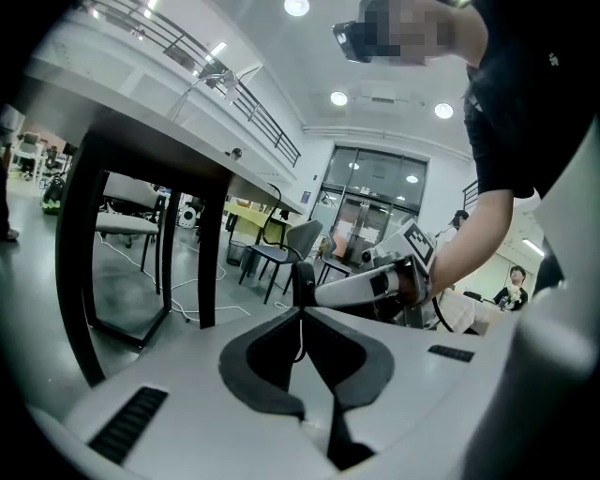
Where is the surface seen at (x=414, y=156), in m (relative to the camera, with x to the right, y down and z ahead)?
(3.817, -2.808, 3.561)

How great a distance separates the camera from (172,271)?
3.162 feet

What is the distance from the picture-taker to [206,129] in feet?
8.335

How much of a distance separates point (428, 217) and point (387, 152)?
8.585 ft

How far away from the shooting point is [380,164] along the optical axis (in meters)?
4.194

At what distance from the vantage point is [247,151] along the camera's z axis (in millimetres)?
3384

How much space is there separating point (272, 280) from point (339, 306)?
1044 mm

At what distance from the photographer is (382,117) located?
3.313 meters

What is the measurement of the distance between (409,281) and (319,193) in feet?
16.893

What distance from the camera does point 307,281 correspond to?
152 mm

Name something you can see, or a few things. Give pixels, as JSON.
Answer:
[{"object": "dark tabletop", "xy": [159, 155]}]

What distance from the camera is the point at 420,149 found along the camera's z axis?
3.333 m

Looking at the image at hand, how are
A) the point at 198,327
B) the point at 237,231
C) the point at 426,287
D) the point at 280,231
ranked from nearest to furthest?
the point at 426,287 → the point at 198,327 → the point at 280,231 → the point at 237,231

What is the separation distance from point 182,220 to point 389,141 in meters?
6.164

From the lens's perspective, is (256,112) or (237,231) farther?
(256,112)

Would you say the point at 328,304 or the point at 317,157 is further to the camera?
the point at 317,157

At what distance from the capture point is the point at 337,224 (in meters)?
4.646

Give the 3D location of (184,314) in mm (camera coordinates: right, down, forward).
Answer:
(-675, 434, 630)
